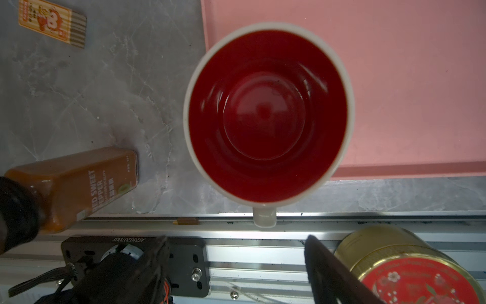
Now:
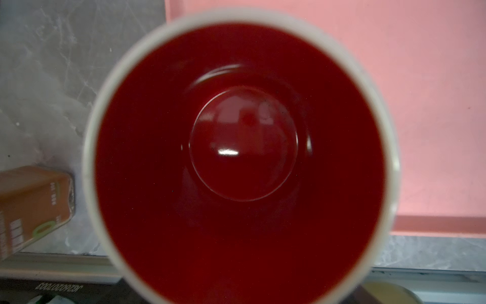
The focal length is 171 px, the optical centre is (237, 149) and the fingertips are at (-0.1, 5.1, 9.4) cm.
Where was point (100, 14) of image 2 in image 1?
[154, 31]
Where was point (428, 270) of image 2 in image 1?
[430, 218]
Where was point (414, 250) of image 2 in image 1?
[411, 195]
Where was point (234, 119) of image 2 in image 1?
[256, 97]
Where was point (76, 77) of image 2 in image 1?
[138, 79]
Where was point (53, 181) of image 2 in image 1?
[127, 155]
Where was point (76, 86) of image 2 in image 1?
[138, 85]
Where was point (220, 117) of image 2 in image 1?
[247, 97]
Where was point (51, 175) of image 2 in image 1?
[125, 151]
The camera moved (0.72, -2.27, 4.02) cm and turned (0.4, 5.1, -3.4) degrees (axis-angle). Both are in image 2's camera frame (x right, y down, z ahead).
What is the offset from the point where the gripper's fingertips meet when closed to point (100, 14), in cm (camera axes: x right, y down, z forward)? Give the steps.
In image 1: (154, 31)
Lens distortion: small
With the camera's turn undone = (154, 31) rotated by (-0.4, -5.1, 3.4) degrees = (142, 22)
Disparity in x = 142 − 100 = 42 px
Pixels from centre = 142 − 237 = -95 px
Depth = (focal length × move right − pixels from centre × move ahead) ÷ disparity = (171 × 0.72 − (-95) × 4.02) ÷ 42 = (123.12 − (-381.9)) ÷ 42 = 505.02 ÷ 42 = 12.0 cm
Right of the camera ≈ -9.6 cm
Down from the camera ≈ -8.9 cm
From the fingertips = (right, down, depth) − fingertips = (-9.6, -8.9, 12.0) − (-0.1, 5.1, 9.4) = (-9.5, -14.0, 2.6) cm
If I closed now, would that point be between the fingertips? no
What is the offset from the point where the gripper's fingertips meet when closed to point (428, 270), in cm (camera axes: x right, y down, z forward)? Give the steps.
In image 1: (430, 218)
Lens distortion: small
With the camera's turn undone = (430, 218) rotated by (-0.4, -5.1, 3.4) degrees = (395, 223)
Disparity in y = 223 − 270 = -47 px
Pixels from centre = 223 − 149 = 74 px
Depth = (focal length × move down − pixels from centre × move ahead) ÷ disparity = (171 × (-2.27) − 74 × 4.02) ÷ (-47) = (-388.17 − 297.48) ÷ (-47) = -685.65 ÷ (-47) = 14.6 cm
Right of the camera ≈ 16.4 cm
Down from the camera ≈ 9.7 cm
From the fingertips = (right, down, depth) − fingertips = (16.4, 9.7, 14.6) − (-0.1, 5.1, 9.4) = (16.5, 4.6, 5.2) cm
If I closed now, would that point be between the fingertips? no
